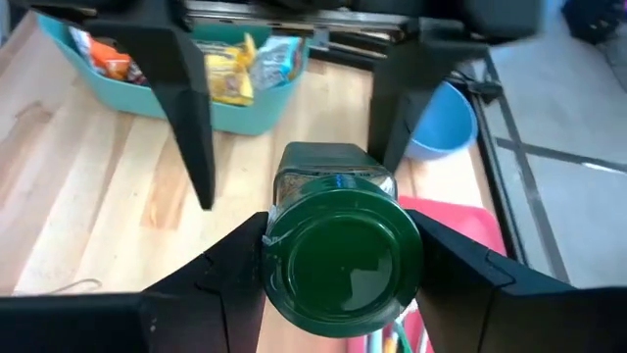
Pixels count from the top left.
- the green lid grasp width (meters): 0.04
- the green lid range from camera (meters): 0.08
